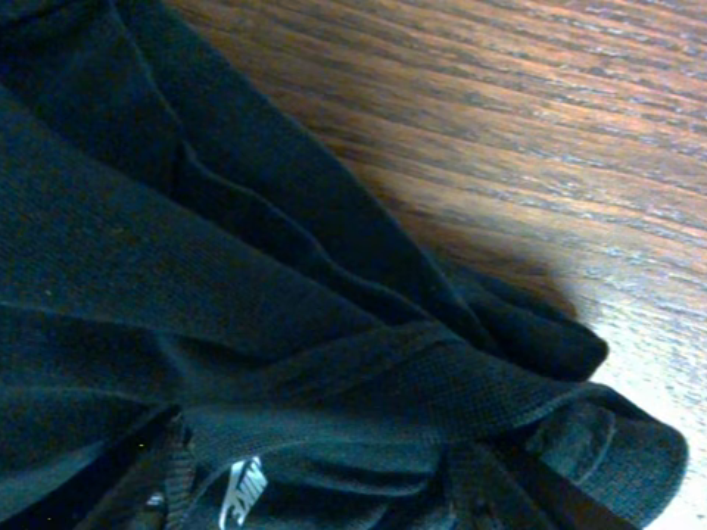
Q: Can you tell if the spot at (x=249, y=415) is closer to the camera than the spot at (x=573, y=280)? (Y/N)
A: Y
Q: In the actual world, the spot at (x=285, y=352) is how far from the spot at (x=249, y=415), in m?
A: 0.013
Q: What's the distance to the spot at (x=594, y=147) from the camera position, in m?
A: 0.103
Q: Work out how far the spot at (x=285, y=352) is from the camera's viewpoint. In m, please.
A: 0.086
